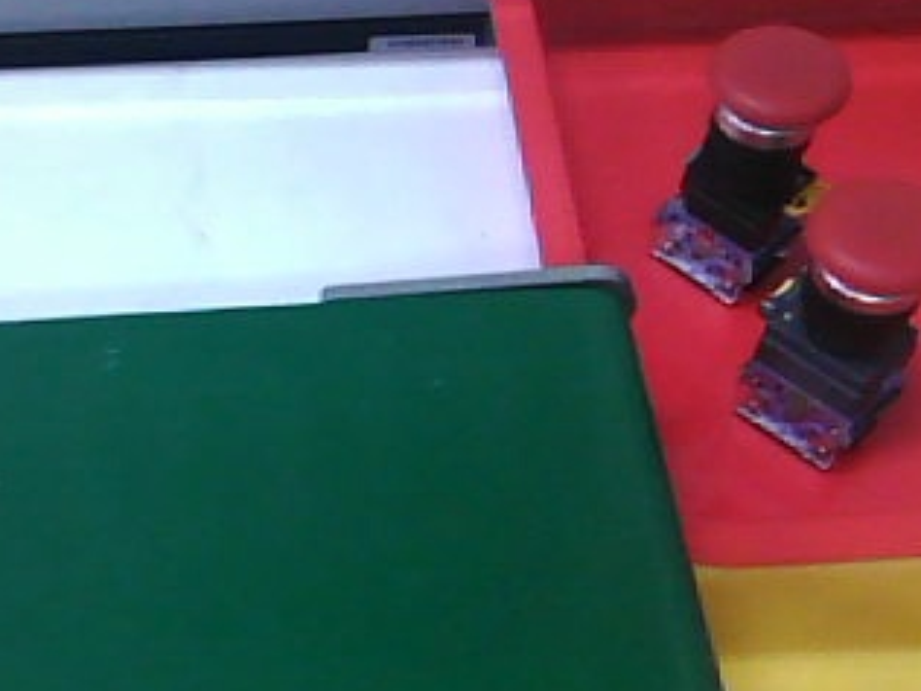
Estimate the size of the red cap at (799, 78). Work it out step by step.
Real size ≈ 3.6 cm
Opposite edges: (712, 78), (849, 78)
Size in pixels = 849 - 712 = 137 px
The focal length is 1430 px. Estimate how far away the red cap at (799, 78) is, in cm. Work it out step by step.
Depth = focal length · real size / size in pixels = 1430 · 3.6 / 137 = 37.6 cm
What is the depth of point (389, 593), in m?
0.317
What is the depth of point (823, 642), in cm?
37.5
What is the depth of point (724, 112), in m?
0.394
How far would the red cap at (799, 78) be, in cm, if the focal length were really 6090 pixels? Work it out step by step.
Depth = focal length · real size / size in pixels = 6090 · 3.6 / 137 = 160.0 cm
